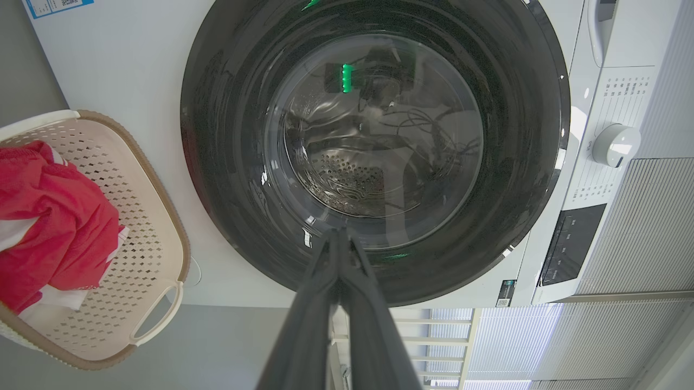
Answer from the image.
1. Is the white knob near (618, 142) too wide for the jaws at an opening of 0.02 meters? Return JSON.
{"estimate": true}
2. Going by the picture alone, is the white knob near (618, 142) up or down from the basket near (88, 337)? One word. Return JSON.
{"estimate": "up"}
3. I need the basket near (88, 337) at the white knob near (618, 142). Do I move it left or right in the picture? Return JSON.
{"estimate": "right"}
